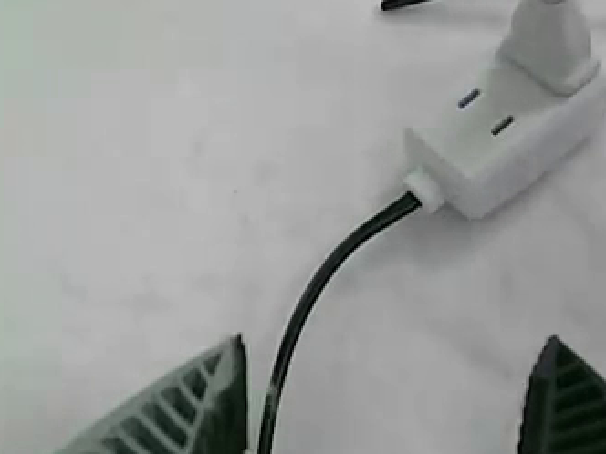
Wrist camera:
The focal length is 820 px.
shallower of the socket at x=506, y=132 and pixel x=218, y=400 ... Pixel x=218, y=400
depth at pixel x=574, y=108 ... 205 millimetres
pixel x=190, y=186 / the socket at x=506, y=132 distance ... 90 millimetres
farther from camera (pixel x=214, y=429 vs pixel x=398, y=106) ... Pixel x=398, y=106
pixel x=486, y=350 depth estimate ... 195 millimetres
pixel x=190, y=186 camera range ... 236 millimetres
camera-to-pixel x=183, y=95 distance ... 251 millimetres
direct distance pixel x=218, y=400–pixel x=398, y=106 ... 136 millimetres
